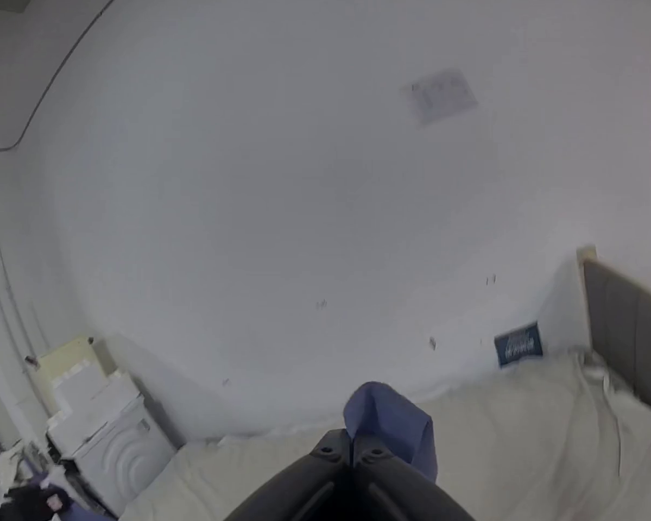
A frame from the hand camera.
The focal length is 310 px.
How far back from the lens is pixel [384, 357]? Estimated at 111.7 cm.
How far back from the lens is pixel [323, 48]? Estimated at 96.3 cm.
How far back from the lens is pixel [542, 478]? Estimated at 44.7 cm.
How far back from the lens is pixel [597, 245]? Estimated at 81.1 cm.
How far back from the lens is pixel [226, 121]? Estimated at 111.9 cm.
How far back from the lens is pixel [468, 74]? Estimated at 85.1 cm.
